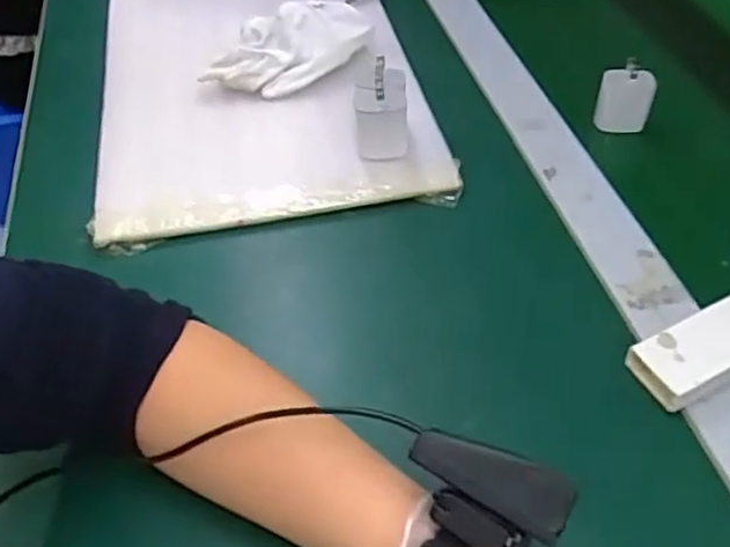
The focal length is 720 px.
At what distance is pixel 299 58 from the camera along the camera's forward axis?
2.029 ft

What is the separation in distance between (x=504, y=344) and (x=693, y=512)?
152mm

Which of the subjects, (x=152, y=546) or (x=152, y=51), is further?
(x=152, y=51)

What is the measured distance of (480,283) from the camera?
520 millimetres

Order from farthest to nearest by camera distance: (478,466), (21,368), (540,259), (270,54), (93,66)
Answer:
(93,66), (270,54), (540,259), (21,368), (478,466)

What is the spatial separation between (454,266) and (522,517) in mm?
244

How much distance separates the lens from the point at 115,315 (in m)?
0.383

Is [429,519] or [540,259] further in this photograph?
[540,259]

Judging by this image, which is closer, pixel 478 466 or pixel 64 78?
pixel 478 466

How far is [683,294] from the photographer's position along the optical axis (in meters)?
0.491

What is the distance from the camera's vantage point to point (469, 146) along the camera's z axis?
0.579 m

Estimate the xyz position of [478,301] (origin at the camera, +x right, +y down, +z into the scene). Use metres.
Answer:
(0.082, 0.019, 0.519)

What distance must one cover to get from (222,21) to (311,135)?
21.4 centimetres

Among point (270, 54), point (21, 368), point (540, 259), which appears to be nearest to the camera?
point (21, 368)

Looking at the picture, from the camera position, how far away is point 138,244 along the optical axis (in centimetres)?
51.7

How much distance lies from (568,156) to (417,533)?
1.176 feet

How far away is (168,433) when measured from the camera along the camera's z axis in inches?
14.82

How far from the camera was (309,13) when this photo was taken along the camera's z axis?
0.641 meters

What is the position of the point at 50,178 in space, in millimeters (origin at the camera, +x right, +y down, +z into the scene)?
(-284, -87, 655)

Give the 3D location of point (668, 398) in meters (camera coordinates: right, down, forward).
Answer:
(0.177, 0.072, 0.425)

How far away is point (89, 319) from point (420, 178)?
10.83 inches

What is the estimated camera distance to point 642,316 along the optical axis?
1.563 feet

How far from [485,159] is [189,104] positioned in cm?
26.2
